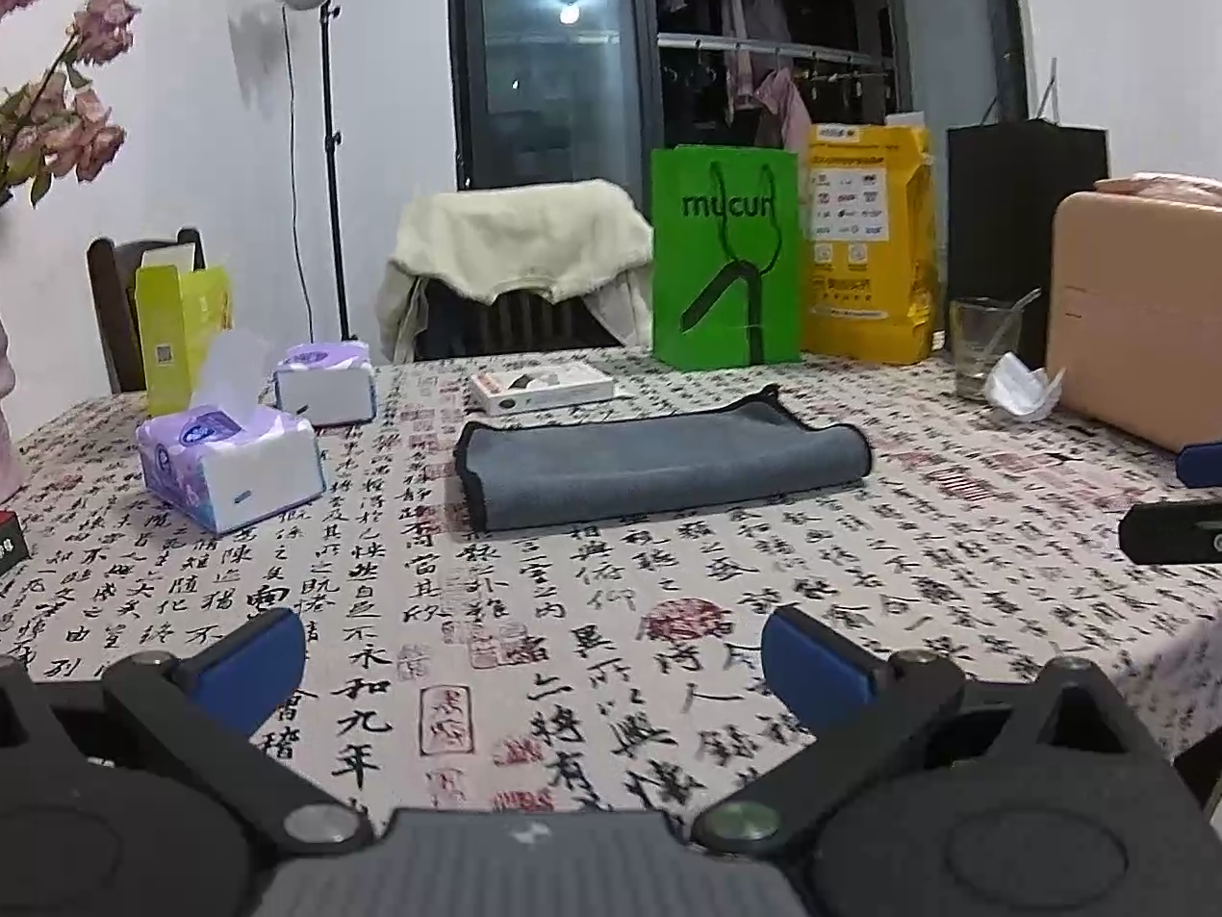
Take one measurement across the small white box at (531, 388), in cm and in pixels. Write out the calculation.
Physical size ≈ 14.5 cm
Edges: (471, 395), (613, 381)
Apparent size = √((613 - 471)² + (395 - 381)²) = 143 px
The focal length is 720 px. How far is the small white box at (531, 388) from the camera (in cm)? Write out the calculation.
Depth = focal length × physical size / apparent size = 720 × 14.5 / 143 = 73.0 cm
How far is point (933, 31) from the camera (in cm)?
220.1
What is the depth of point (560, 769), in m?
0.25
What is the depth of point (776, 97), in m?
2.79
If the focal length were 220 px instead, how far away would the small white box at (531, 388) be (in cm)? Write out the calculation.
Depth = focal length × physical size / apparent size = 220 × 14.5 / 143 = 22.3 cm
